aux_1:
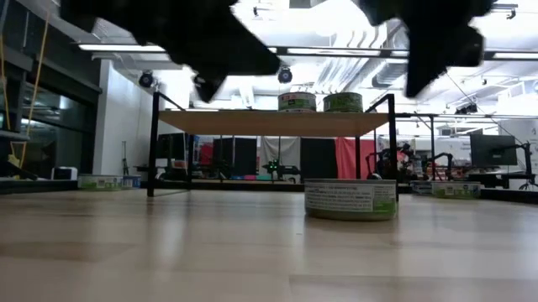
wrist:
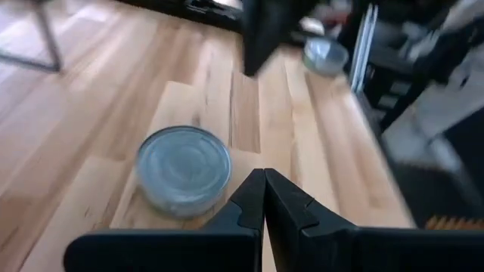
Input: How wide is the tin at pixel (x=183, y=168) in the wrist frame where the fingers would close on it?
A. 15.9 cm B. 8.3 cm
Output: B
